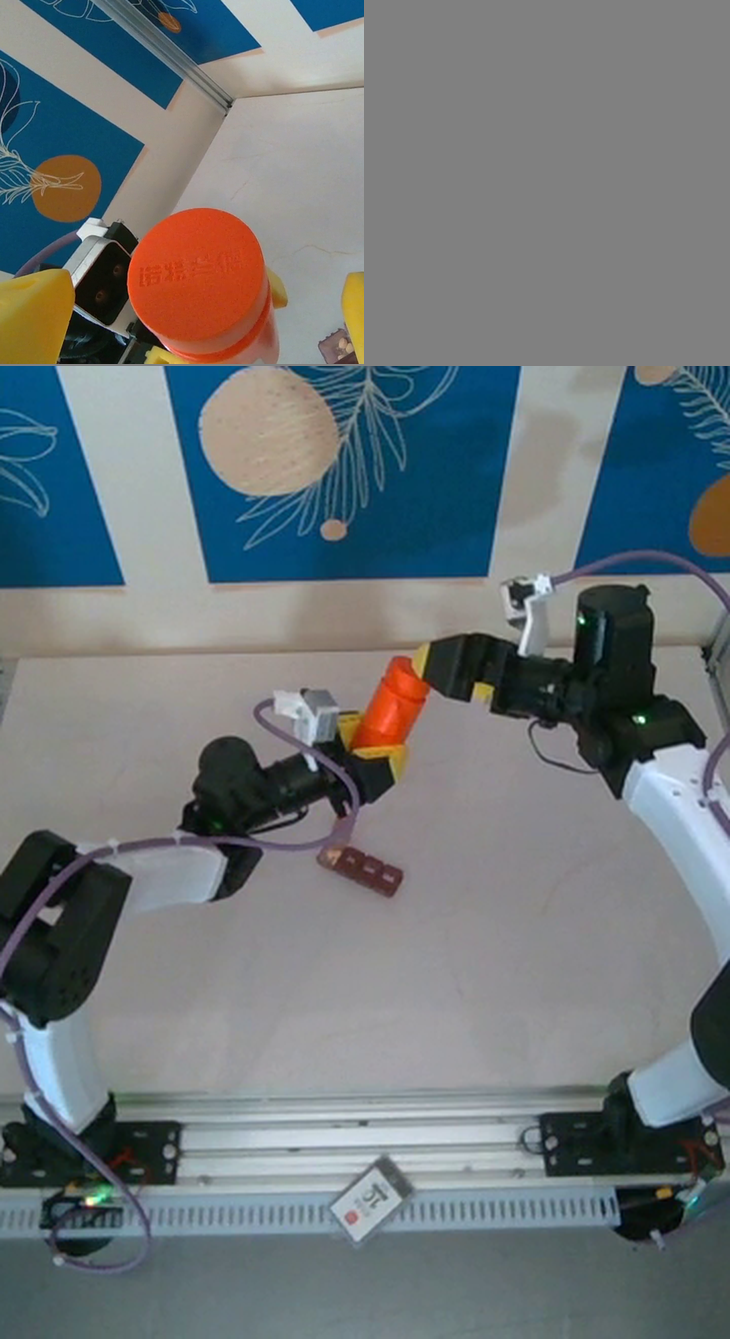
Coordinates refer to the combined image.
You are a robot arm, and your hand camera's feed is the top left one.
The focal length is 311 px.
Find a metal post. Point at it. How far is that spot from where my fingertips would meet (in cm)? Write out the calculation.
Where the fingertips would meet: pixel (207, 285), depth ≈ 9.4 cm
Metal post: pixel (166, 45), depth ≈ 77.4 cm
Ahead = object depth - fingertip depth = 77.4 - 9.4 = 68.0 cm
Right of the fingertips ≈ -9.3 cm
Down from the fingertips ≈ -35.9 cm
Straight-line distance = √(ahead² + right² + down²) = √(68.0² + (-9.3)² + (-35.9)²) = 77.5 cm
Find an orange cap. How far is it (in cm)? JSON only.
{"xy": [195, 276], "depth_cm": 10.2}
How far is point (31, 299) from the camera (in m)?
0.073
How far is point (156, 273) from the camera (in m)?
0.106
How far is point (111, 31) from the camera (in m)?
0.724
